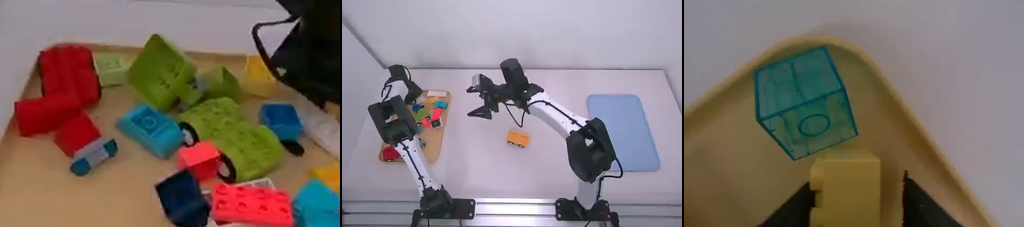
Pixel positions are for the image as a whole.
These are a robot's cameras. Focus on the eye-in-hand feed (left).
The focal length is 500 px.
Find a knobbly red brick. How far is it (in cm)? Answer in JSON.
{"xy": [250, 205], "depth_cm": 40.2}
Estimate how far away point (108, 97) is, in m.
0.544
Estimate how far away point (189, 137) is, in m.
0.473
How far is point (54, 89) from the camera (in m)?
0.520
